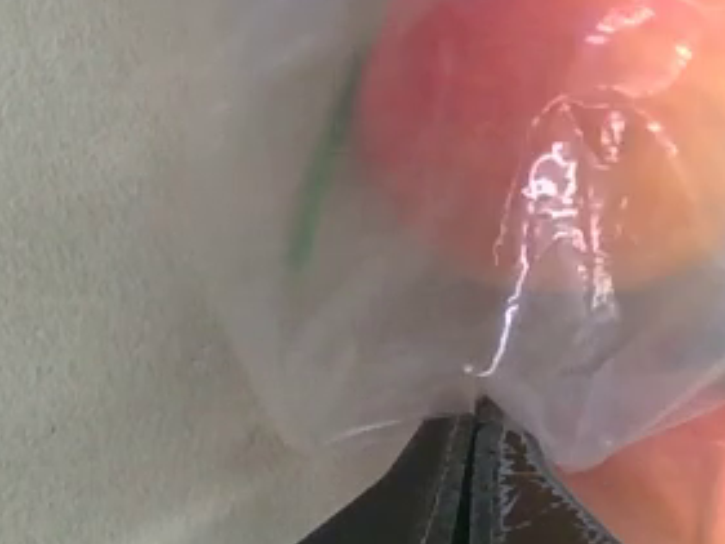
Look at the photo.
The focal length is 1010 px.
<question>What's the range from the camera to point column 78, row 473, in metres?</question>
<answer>0.167 m</answer>
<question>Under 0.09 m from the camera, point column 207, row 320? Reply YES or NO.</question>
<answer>NO</answer>
